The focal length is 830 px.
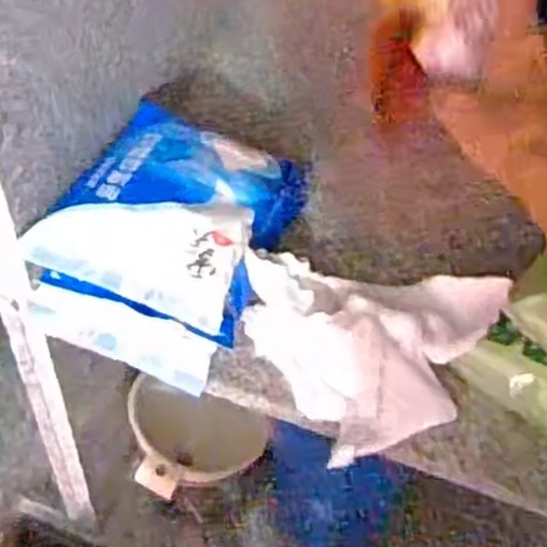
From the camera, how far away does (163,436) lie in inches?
30.17

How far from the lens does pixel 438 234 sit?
22.80 inches

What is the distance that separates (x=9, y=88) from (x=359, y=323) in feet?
0.760

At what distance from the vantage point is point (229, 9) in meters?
0.681

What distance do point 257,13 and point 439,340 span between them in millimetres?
334

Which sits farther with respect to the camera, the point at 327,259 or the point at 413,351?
the point at 327,259

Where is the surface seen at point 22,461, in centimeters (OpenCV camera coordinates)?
(-26.5, 19.9, 85.7)

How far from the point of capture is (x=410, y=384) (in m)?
0.478

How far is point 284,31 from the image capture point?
0.679m

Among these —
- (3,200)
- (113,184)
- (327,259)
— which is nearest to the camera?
(3,200)

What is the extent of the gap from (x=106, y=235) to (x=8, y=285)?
0.265 ft

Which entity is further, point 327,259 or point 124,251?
point 327,259

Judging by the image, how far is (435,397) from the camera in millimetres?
482

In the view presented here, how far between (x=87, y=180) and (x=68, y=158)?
1.8cm

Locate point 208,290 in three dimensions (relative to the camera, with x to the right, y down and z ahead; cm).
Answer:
(-3.7, 0.9, 45.9)

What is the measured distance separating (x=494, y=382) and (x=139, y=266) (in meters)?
0.213

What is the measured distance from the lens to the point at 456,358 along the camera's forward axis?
488 mm

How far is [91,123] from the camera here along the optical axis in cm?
48.7

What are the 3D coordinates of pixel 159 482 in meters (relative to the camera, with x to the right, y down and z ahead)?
(-0.096, 0.175, 0.693)

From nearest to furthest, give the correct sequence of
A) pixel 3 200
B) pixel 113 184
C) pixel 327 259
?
pixel 3 200 < pixel 113 184 < pixel 327 259

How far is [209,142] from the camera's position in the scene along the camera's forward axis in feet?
1.714

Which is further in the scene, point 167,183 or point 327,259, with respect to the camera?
point 327,259

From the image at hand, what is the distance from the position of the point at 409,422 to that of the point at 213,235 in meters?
0.149
